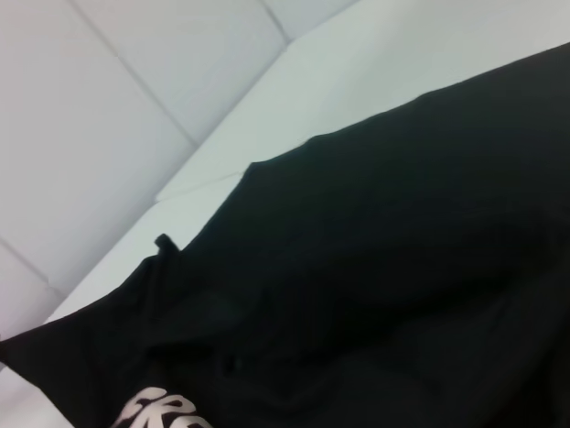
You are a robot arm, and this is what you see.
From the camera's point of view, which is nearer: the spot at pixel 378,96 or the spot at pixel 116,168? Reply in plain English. The spot at pixel 378,96, by the look of it.
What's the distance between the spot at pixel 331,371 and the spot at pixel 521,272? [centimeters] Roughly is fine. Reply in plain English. About 13 cm apart.
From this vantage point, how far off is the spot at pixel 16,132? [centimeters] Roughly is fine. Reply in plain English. That's 92 cm.
